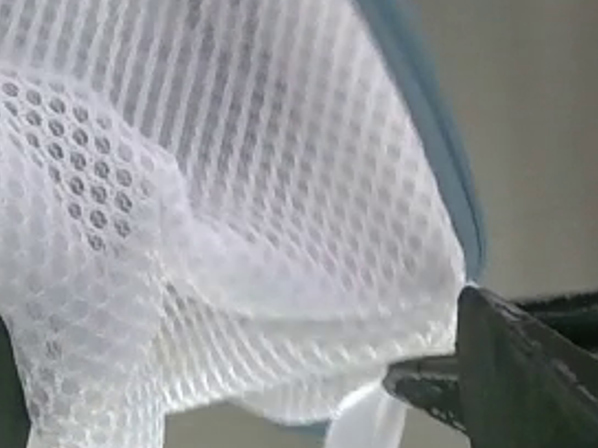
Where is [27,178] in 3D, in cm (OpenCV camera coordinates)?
(-4.3, -0.7, 13.4)

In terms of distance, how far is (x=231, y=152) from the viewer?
15.4 cm

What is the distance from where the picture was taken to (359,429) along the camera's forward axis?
0.582 ft

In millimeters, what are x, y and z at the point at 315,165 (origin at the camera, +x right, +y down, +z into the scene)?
(3, -11, 155)

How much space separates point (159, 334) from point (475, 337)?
5.3 cm

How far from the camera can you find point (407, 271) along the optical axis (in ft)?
0.509

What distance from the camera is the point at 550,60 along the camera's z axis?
1.356 ft

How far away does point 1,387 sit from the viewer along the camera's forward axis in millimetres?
124

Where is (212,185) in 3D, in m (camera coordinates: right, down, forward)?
(-0.016, -0.007, 0.151)

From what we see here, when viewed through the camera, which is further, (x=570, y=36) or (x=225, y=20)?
(x=570, y=36)

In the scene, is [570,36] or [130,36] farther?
[570,36]

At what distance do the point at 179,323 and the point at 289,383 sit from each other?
2.8cm

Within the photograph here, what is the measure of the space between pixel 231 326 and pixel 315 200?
1.05 inches

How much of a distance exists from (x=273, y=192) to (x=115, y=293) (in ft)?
0.113

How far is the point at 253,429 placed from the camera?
366mm

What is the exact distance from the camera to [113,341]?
0.453ft

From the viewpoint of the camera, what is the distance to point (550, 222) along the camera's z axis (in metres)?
0.436

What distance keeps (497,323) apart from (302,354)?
41mm

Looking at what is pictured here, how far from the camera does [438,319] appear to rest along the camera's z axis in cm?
15.7

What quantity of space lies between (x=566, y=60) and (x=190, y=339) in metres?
0.320
